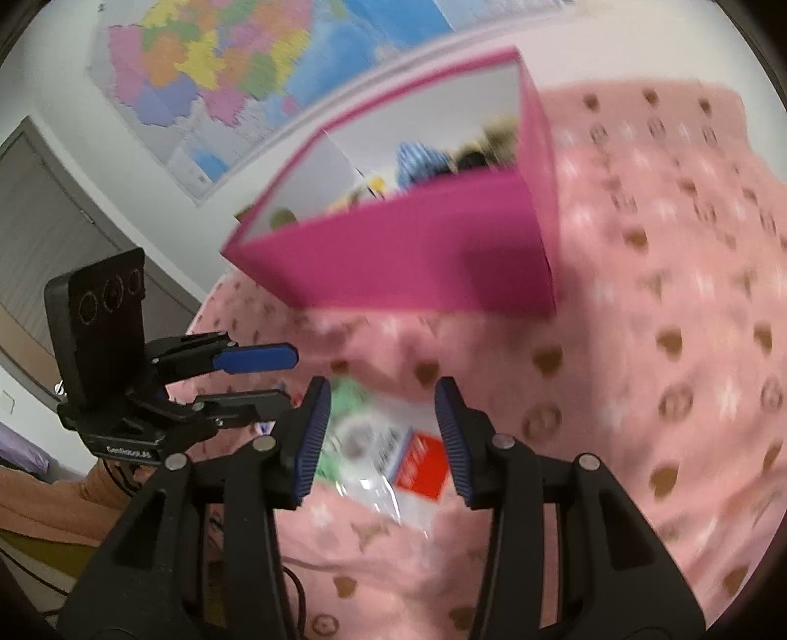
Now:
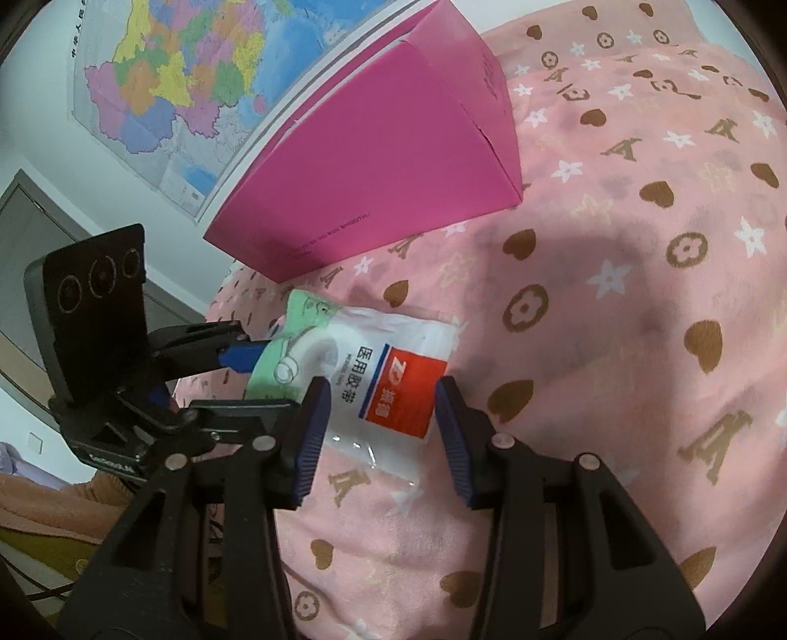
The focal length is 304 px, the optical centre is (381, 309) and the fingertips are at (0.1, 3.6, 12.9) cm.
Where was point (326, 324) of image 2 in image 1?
[359, 402]
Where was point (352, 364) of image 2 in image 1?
[382, 441]
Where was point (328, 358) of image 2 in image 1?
[361, 435]
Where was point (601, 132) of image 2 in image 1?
[639, 256]
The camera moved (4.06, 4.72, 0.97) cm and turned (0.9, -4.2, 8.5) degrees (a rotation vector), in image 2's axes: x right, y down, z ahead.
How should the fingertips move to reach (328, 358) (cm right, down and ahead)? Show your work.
Same point in image 1: (361, 435)
Lens distortion: too large to triangulate
Estimated depth ≈ 13.7 cm
Right of the camera = (x − centre x) × depth ÷ focal length = (328 − 381) × 13.7 ÷ 304 = -2.4 cm
Down from the camera = (y − centre y) × depth ÷ focal length = (358 − 309) × 13.7 ÷ 304 = 2.2 cm
From the fingertips = (right, down, depth) − fingertips = (-2.4, 2.2, 13.7) − (0.1, 3.6, 12.9) = (-2.5, -1.4, 0.8) cm
Would closing now pinch that exact spot? maybe
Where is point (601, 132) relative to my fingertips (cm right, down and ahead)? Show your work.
Same point in image 1: (639, 256)
Lens distortion: too large to triangulate
Estimated depth ≈ 12.1 cm
Right of the camera ≈ 13.0 cm
Down from the camera ≈ -10.5 cm
From the fingertips = (right, down, depth) − fingertips = (13.0, -10.5, 12.1) − (0.1, 3.6, 12.9) = (12.9, -14.1, -0.8) cm
Would closing now pinch that exact spot? no
